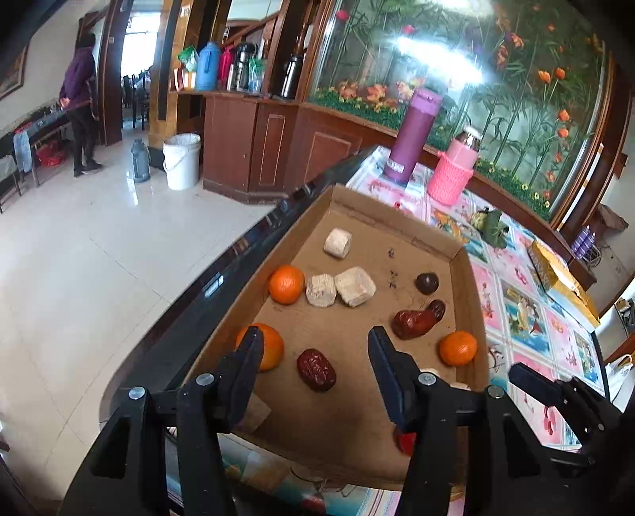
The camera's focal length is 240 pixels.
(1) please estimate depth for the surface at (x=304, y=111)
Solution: roughly 1.231 meters
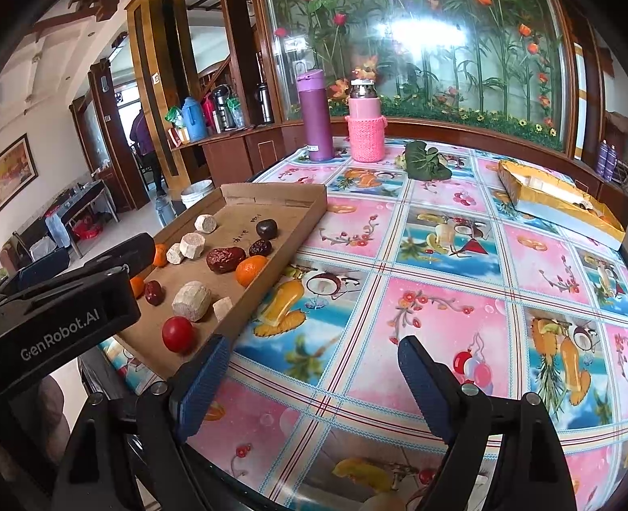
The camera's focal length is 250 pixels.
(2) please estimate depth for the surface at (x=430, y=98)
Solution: roughly 1.049 meters
